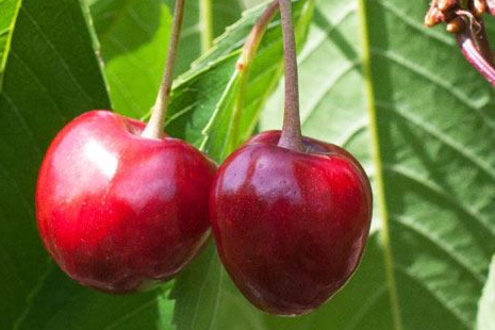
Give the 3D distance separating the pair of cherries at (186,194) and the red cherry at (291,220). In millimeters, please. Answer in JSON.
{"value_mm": 17}
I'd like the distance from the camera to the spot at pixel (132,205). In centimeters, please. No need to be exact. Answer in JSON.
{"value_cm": 22}
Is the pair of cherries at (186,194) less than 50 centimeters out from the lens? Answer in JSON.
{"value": true}
